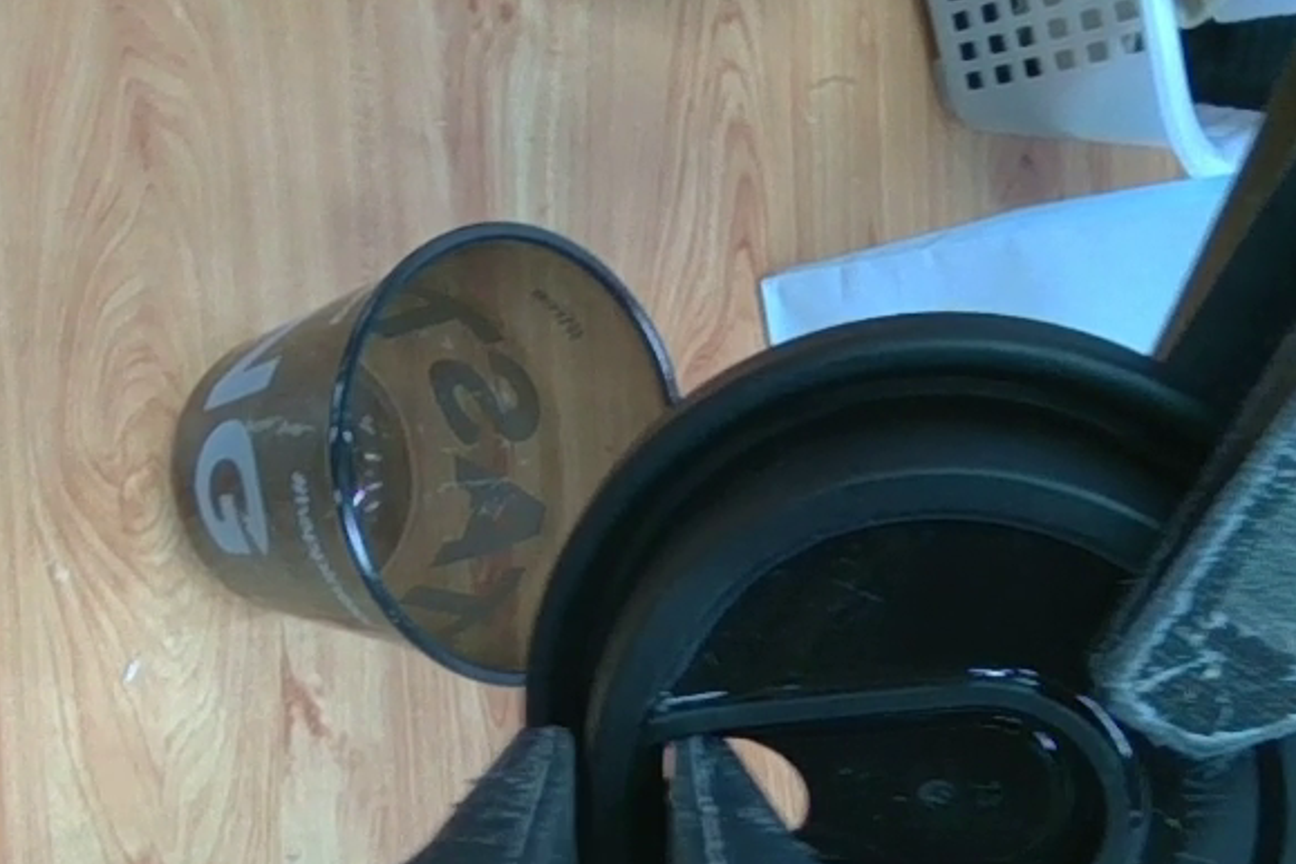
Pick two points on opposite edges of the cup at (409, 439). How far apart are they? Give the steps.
Actual size ≈ 8.6 cm
Endpoints: (313, 616), (526, 227)
Size in pixels = sqrt((526 - 313)^2 + (616 - 227)^2) = 443 px
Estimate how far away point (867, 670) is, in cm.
13.5
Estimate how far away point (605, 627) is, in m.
0.141
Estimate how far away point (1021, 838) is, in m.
0.140
